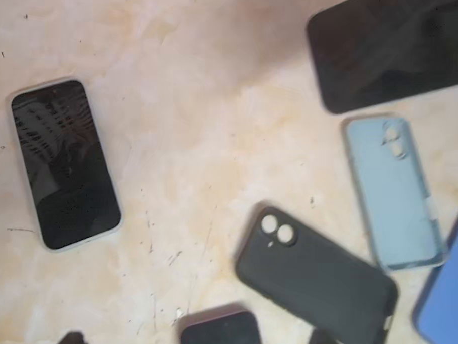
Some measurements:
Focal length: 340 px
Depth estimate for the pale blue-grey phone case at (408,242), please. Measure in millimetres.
Roughly 341 millimetres from the viewpoint.
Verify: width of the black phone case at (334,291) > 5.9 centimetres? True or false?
True
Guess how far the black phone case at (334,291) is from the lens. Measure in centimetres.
The depth is 31.8 centimetres.
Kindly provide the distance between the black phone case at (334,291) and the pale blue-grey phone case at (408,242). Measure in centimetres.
About 9.4 centimetres.
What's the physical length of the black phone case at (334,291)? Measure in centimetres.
close to 15.2 centimetres
